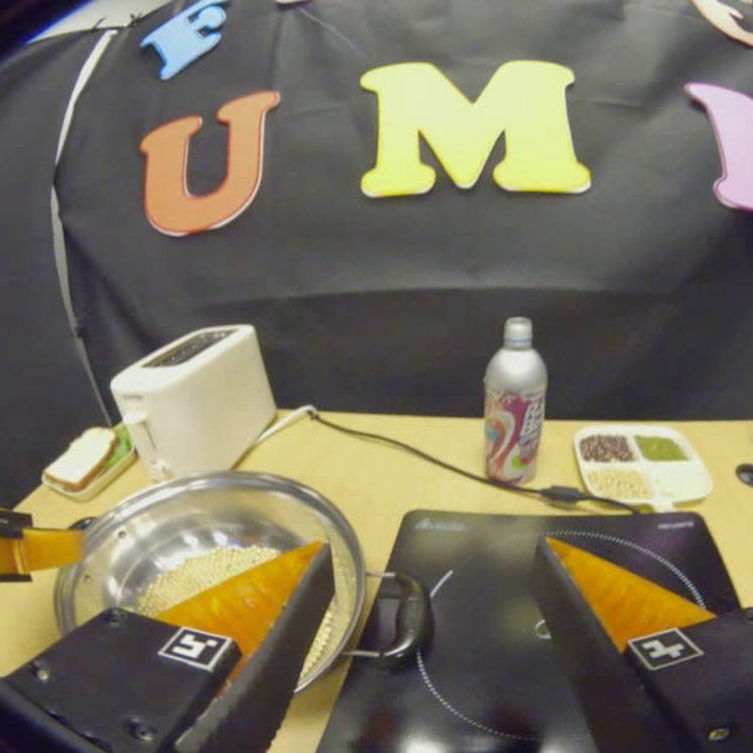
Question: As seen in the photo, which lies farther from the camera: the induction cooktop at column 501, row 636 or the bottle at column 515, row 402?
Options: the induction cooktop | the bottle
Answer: the bottle

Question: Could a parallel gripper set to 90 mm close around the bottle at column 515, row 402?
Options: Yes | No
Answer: Yes

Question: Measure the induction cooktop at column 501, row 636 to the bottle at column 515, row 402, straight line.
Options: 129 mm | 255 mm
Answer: 255 mm

